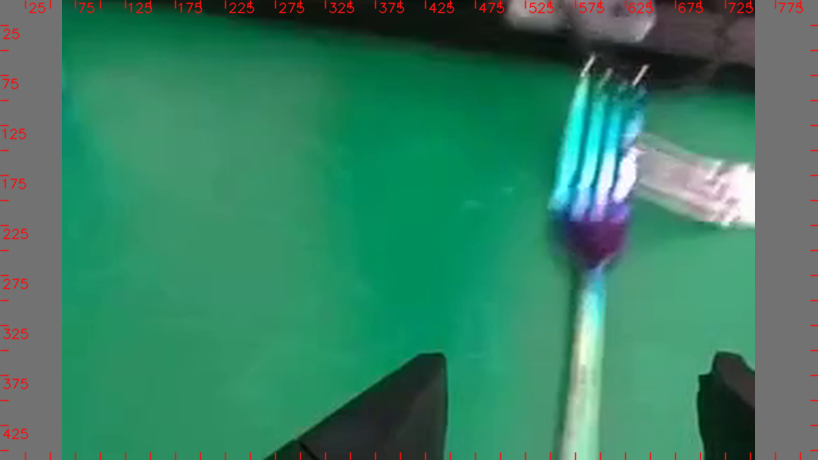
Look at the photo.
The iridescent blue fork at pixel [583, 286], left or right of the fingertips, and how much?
right 1.1 cm
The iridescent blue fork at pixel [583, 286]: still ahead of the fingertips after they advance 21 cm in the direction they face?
no
